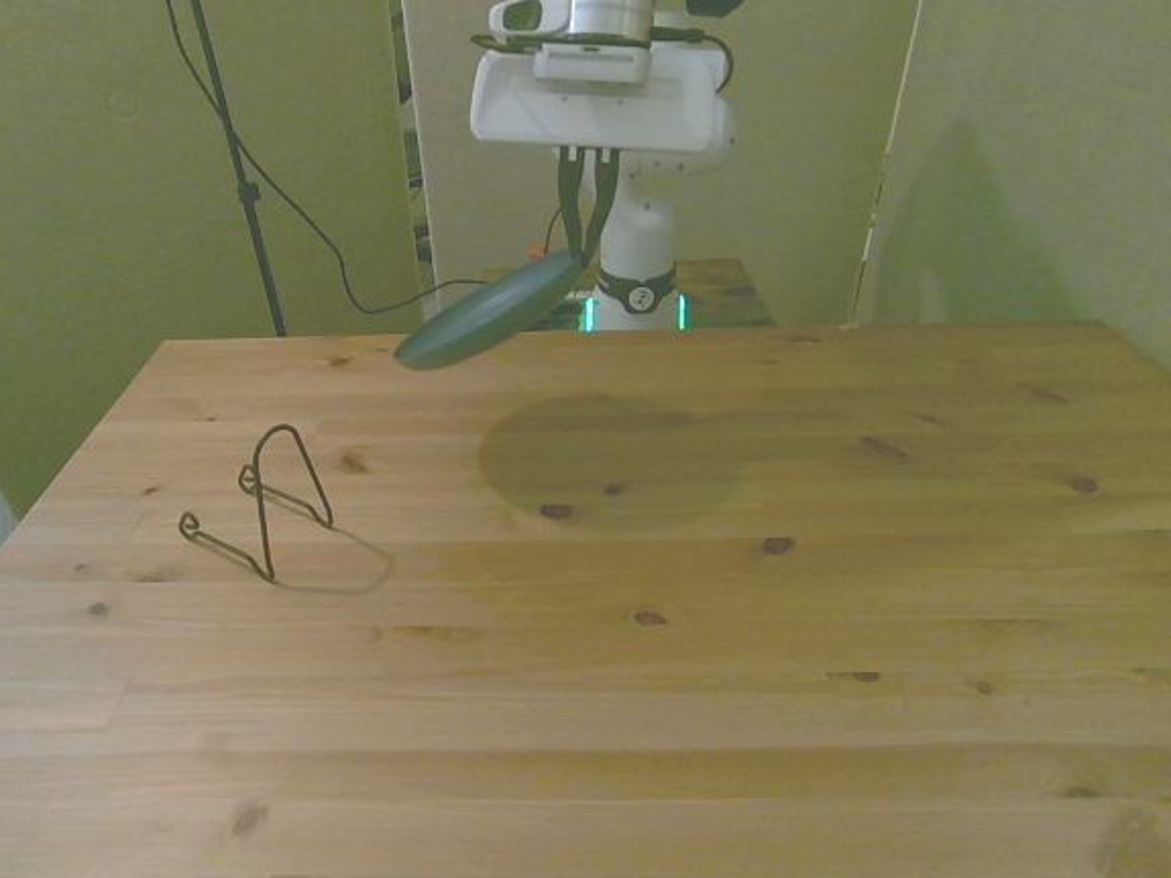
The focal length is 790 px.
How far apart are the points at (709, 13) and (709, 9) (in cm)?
0.7
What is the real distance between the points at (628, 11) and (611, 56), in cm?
3.3
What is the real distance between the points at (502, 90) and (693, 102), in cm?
15.4
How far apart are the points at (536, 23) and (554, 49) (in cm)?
2.5
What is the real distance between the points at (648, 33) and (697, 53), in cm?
4.2
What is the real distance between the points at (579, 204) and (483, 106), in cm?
11.1
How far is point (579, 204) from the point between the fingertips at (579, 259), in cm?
4.7
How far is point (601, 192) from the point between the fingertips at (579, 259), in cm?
6.0
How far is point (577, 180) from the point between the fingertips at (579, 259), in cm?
6.7
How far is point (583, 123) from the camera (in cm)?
63.9
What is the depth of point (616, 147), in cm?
64.6
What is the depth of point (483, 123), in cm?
65.0
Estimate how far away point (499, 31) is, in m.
0.62
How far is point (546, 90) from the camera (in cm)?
63.8
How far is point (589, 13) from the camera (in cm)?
59.8
